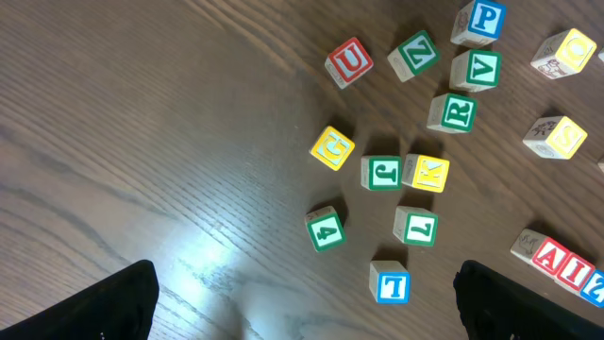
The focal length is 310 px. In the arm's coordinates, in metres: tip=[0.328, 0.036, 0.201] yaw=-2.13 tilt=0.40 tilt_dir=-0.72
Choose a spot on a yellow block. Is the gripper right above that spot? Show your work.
Yellow block: pixel (332, 149)
Where the gripper would land: (289, 191)
Error right in the picture ~ 0.037 m
Error up in the picture ~ 0.041 m
Picture right, in the arm's axes = (cos(yaw), sin(yaw)) = (cos(-2.13), sin(-2.13)) = (-0.531, -0.848)
Picture up, in the arm's axes = (-sin(yaw), cos(yaw)) = (0.848, -0.531)
Move = error right * picture right + error up * picture up = 0.037 * (-0.531, -0.848) + 0.041 * (0.848, -0.531) = (0.015, -0.053) m
Goal = tip + move = (0.328, 0.036) + (0.015, -0.053) = (0.343, -0.017) m
Distance to move = sqrt(0.015**2 + (-0.053)**2) = 0.055 m
Lined up (within 0.02 m)? 0.055 >= 0.02, so no
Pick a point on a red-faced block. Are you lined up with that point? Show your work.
Red-faced block: pixel (552, 254)
Where the gripper would land: (289, 191)
Error right in the picture ~ 0.249 m
Error up in the picture ~ -0.057 m
Picture right, in the arm's axes = (cos(yaw), sin(yaw)) = (cos(-2.13), sin(-2.13)) = (-0.531, -0.848)
Picture up, in the arm's axes = (-sin(yaw), cos(yaw)) = (0.848, -0.531)
Move = error right * picture right + error up * picture up = 0.249 * (-0.531, -0.848) + (-0.057) * (0.848, -0.531) = (-0.181, -0.181) m
Goal = tip + move = (0.328, 0.036) + (-0.181, -0.181) = (0.147, -0.145) m
Distance to move = sqrt((-0.181)**2 + (-0.181)**2) = 0.256 m
Lined up (within 0.02 m)? 0.256 >= 0.02, so no
